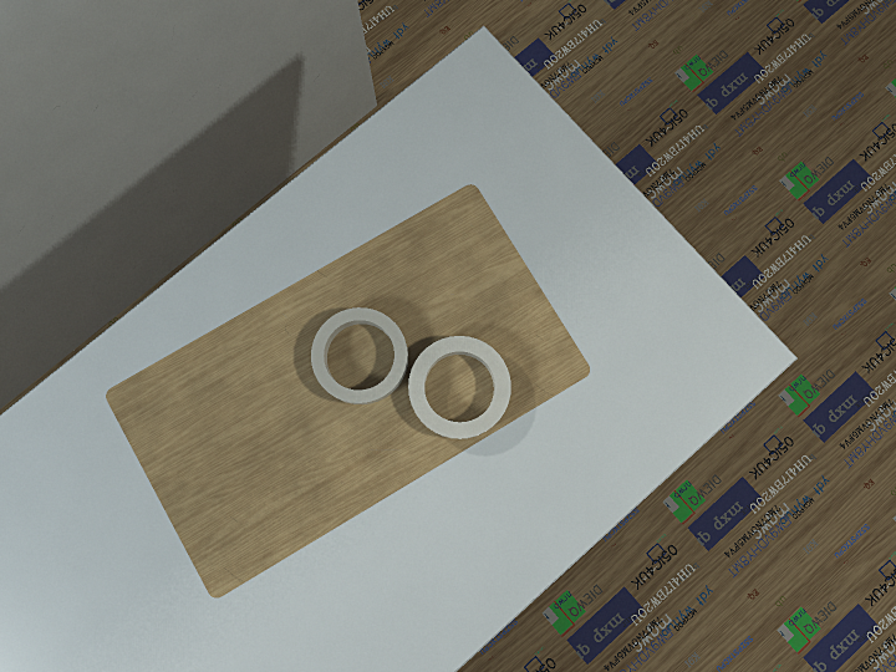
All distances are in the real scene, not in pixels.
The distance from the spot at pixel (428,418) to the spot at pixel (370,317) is 126 mm.
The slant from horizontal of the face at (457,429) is 0°.
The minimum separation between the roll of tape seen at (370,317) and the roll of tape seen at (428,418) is 7 mm.
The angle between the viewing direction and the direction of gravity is 9°.
